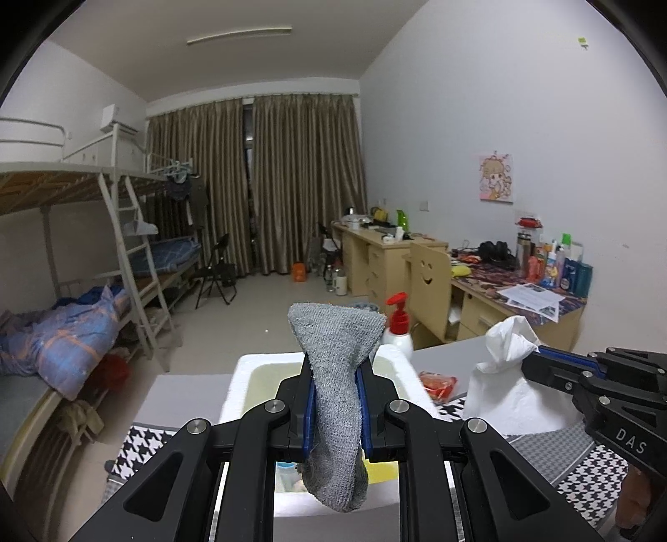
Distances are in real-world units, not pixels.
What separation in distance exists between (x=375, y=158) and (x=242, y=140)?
6.256 feet

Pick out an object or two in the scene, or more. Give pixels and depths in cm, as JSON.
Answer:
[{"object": "grey sock", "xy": [333, 346], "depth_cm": 9.9}, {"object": "white foam box", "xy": [249, 367], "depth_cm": 24.2}]

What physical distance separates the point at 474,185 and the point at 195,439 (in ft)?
6.208

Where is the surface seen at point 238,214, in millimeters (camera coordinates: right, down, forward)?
(-1396, -1089, 3401)

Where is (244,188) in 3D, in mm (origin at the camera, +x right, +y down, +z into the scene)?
(-1310, -1457, 3304)

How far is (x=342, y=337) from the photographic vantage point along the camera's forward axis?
0.335ft

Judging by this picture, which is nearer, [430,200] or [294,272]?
[430,200]

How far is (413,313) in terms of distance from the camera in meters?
1.432

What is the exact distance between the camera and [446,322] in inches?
43.44

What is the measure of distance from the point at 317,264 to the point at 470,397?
11.082 feet

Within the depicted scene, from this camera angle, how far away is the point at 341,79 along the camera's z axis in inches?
118.90

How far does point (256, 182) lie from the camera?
3.311 metres

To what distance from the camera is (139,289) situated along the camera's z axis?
1.587 meters

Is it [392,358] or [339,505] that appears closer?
[339,505]

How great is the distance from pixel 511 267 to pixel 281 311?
2.066 m

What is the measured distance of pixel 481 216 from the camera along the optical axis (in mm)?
1471

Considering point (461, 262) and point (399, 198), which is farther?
point (399, 198)

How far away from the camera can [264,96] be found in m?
2.883
